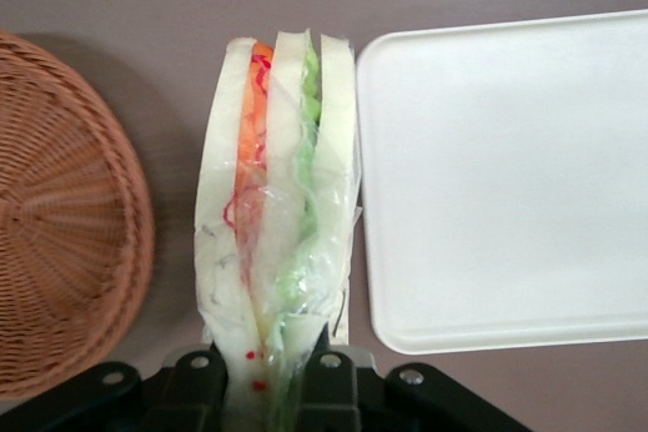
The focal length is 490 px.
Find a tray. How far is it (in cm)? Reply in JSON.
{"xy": [538, 150], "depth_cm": 38.7}
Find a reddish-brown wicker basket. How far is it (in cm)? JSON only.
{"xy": [33, 221], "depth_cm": 39.6}
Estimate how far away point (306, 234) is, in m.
0.135
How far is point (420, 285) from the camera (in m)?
0.407
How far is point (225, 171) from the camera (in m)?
0.141
